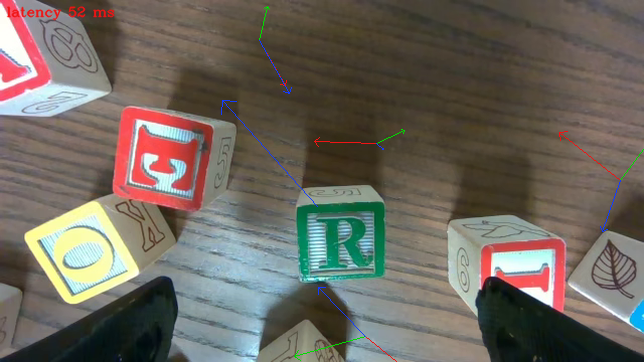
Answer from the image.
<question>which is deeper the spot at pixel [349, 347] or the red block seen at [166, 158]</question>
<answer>the spot at pixel [349, 347]</answer>
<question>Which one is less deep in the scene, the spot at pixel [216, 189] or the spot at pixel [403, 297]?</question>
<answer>the spot at pixel [216, 189]</answer>
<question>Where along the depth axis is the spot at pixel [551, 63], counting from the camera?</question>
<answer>around 134 millimetres</answer>
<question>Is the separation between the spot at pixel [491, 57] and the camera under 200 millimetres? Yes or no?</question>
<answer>yes</answer>
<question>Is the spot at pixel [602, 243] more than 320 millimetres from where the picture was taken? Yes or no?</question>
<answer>no</answer>
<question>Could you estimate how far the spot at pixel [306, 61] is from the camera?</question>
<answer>around 131 millimetres</answer>
